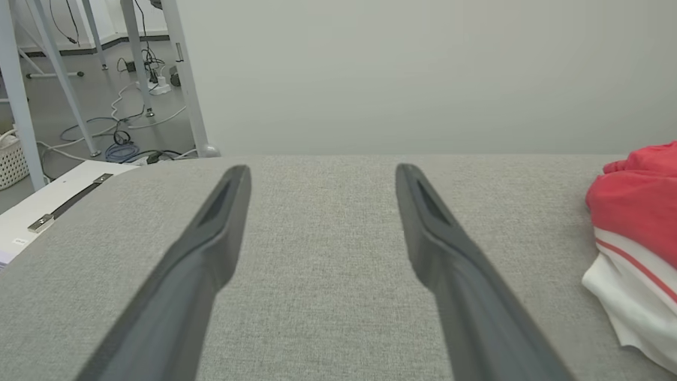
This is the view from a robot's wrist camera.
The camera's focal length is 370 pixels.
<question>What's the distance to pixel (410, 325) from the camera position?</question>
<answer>252 millimetres.</answer>
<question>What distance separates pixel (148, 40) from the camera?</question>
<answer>2558 millimetres.</answer>
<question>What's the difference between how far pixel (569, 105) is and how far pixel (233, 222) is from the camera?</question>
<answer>543 millimetres.</answer>
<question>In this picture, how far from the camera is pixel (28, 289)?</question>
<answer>293 millimetres.</answer>
